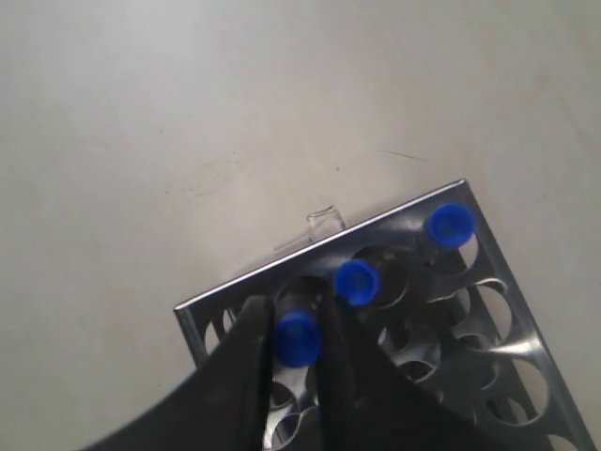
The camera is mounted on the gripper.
Prompt: Does the gap between the lens and the point at (33, 105) exceed 37 cm? Yes or no?
Response: no

Prompt: Range to the point at (385, 165), in centimetres?
Response: Roughly 24.8 cm from the viewpoint.

Prompt: Quick one: depth of the point at (200, 105), in centimetres?
Response: The point at (200, 105) sits about 25.0 cm away.

Prompt: How far do you reckon the point at (196, 362) is from the point at (90, 217), in centimetres?
Response: Somewhere around 12.7 cm.

Prompt: From the camera, how far is the point at (482, 370), in centimetres?
Response: Looks like 15.3 cm.

Prompt: Compare the point at (196, 362) with the point at (90, 217): which one is closer to the camera?
Response: The point at (196, 362) is closer.

Prompt: Depth to the point at (209, 357), please. Report lengths in centimetres.
Response: The camera is 8.6 cm from the point at (209, 357).

Prompt: How far is the point at (482, 370) away from the point at (385, 165), in centimetres?
Response: 12.2 cm or so.

